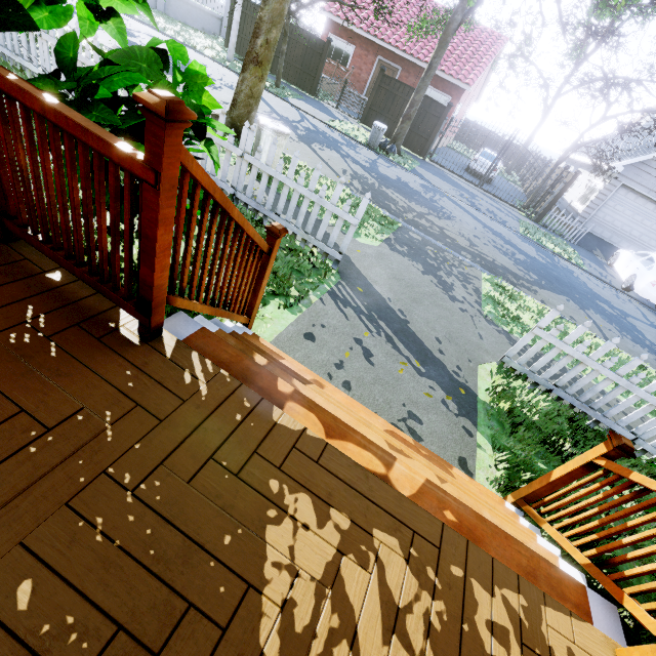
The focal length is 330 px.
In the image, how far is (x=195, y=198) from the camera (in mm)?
1517

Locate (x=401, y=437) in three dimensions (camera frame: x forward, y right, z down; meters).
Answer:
(2.65, 0.59, 0.88)

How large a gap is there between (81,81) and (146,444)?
2561 mm

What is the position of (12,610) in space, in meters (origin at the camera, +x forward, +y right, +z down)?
(0.96, -0.92, 0.83)

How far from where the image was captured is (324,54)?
17.0 metres

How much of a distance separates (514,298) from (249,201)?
603 centimetres

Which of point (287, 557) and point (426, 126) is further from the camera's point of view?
point (426, 126)

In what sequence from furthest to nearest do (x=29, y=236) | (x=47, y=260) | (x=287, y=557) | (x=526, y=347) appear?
1. (x=526, y=347)
2. (x=47, y=260)
3. (x=29, y=236)
4. (x=287, y=557)

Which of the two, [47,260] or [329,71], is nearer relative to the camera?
[47,260]

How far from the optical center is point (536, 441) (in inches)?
148

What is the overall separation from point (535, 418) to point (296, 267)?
362 centimetres

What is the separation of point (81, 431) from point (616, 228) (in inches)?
911

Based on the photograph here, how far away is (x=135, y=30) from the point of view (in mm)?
13289

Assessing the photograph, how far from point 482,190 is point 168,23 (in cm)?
1942

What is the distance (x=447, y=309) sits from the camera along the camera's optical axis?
5.58 meters

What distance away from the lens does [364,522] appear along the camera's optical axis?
154 centimetres

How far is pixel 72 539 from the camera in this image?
112 centimetres

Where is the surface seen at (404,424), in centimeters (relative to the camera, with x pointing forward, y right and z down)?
(315, 73, 93)

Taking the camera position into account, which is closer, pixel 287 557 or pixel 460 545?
pixel 287 557

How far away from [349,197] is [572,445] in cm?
664

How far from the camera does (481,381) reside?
4.34 meters

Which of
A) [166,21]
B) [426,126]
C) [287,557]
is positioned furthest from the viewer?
[166,21]

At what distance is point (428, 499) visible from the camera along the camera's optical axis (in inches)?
71.1
